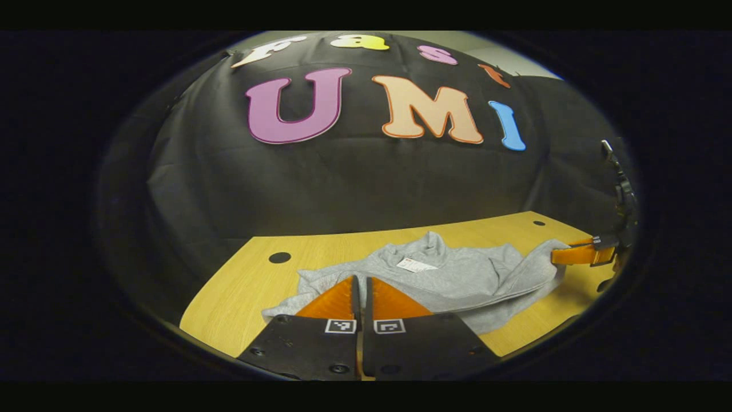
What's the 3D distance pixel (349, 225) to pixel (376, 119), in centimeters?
Close to 36.9 cm.
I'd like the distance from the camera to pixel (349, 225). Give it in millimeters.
About 570 mm.
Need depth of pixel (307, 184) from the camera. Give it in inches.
It's about 19.5 in away.
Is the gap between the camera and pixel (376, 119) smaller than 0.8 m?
yep
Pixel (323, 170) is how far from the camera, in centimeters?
Maybe 48.8 cm.
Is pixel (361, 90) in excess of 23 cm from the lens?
yep
